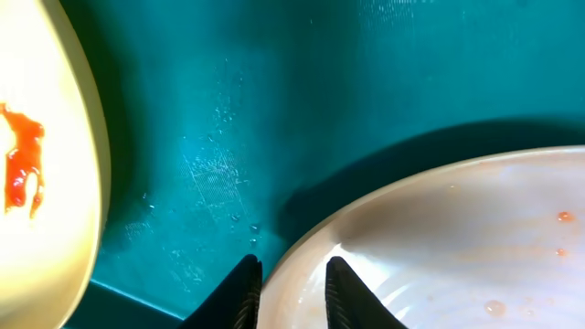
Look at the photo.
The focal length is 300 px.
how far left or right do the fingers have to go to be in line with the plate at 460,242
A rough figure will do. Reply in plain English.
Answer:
Close to 5 cm to the right.
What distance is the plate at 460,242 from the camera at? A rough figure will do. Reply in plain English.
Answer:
Estimated at 10 cm.
